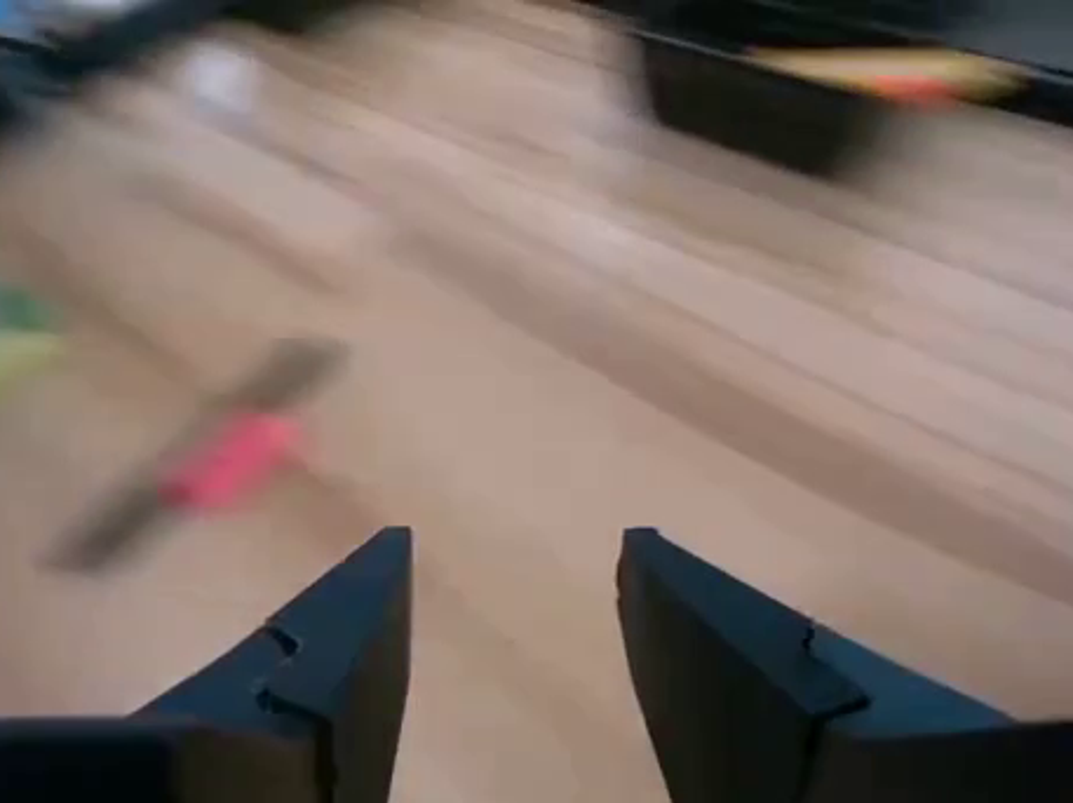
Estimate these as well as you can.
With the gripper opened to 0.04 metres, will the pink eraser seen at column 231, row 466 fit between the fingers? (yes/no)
Yes
